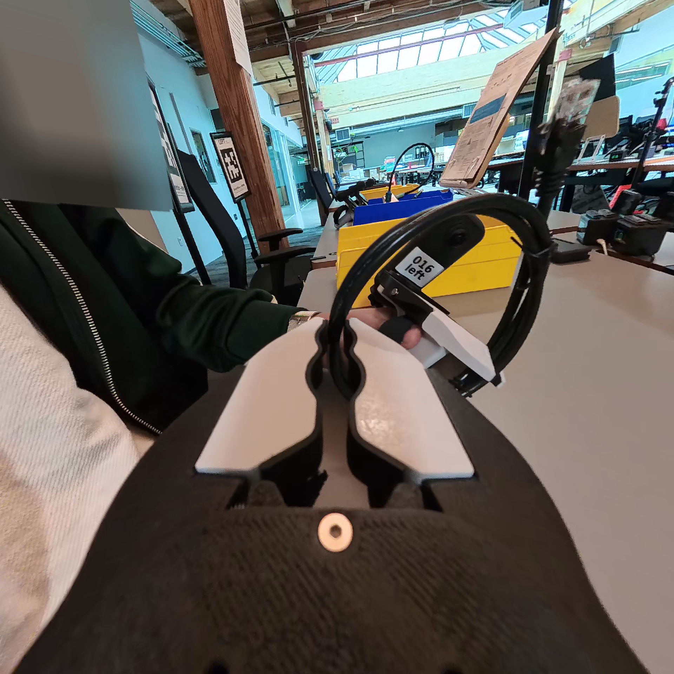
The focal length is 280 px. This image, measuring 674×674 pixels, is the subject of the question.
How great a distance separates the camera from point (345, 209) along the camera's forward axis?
3.755ft

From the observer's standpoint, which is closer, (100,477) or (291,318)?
(100,477)

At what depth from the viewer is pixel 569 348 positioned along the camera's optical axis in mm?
311

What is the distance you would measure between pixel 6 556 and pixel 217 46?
203.7 cm

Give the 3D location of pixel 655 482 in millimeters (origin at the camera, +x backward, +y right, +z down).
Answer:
(-183, 206, 94)

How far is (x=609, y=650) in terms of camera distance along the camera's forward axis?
0.042 meters

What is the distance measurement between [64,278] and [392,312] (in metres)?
0.278

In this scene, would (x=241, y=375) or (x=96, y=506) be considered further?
(x=96, y=506)

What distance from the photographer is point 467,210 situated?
0.117m

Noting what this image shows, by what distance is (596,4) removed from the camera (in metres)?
4.476

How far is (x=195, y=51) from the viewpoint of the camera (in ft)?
14.562

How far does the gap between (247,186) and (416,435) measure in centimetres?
190.3

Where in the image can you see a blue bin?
(394, 211)

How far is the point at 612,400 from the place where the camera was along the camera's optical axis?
9.57 inches

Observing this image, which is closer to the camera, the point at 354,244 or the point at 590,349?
the point at 590,349

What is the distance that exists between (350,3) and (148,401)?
626.2 cm

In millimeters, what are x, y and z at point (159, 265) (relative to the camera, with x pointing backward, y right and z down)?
(-345, -217, -87)

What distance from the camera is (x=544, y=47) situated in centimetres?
86.8
